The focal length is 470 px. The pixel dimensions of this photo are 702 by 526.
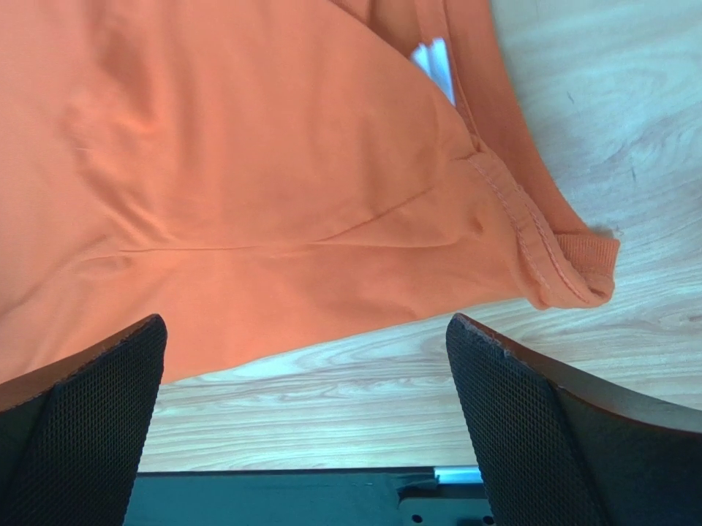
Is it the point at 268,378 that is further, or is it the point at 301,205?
the point at 268,378

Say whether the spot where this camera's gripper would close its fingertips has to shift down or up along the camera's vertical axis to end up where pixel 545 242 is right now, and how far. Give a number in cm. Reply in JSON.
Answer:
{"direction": "up", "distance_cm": 2.6}

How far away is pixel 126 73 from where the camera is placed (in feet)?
0.817

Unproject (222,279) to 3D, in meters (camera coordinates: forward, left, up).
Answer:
(0.275, 0.077, -0.010)

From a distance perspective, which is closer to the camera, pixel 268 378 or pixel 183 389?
pixel 268 378

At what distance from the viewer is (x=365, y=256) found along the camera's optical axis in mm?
245

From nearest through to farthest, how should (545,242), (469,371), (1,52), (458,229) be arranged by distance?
(469,371)
(545,242)
(458,229)
(1,52)

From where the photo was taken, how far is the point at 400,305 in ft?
0.818

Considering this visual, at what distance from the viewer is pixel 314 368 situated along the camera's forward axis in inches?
10.93

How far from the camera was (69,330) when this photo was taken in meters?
0.326

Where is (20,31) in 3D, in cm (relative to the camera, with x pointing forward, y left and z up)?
(25.9, 19.5, 13.7)

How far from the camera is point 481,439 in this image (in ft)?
0.403

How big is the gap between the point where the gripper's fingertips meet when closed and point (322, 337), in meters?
0.123

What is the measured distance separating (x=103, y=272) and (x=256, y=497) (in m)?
0.189

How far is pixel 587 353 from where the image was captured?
0.761 ft

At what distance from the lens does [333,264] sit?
252 mm

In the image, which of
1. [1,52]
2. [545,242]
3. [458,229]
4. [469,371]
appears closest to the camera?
[469,371]

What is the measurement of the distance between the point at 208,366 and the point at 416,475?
14.4 centimetres

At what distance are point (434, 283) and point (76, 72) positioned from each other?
234 mm

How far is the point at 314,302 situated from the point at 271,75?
0.397ft

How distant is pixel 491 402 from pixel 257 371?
0.201 m

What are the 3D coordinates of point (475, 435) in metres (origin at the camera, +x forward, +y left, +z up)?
(0.127, -0.032, -0.045)

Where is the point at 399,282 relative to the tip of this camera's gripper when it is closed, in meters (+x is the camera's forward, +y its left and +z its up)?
(0.097, -0.038, 0.007)

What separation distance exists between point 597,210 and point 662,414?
0.513 ft

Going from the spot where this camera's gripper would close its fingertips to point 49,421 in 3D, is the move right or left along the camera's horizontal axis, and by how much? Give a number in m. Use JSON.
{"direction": "left", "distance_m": 0.040}

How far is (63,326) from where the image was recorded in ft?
1.072
